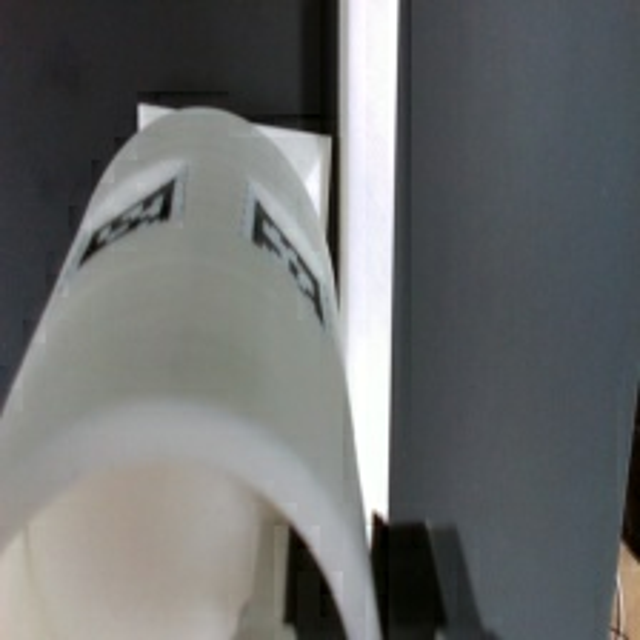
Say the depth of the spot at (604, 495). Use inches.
10.3 inches.

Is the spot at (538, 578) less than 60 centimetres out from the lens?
Yes.

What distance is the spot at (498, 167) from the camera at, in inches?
9.0 inches.

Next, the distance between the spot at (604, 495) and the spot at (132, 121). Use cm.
27.7 centimetres.

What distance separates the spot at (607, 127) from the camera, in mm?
232 millimetres.

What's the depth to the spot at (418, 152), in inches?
8.8 inches.

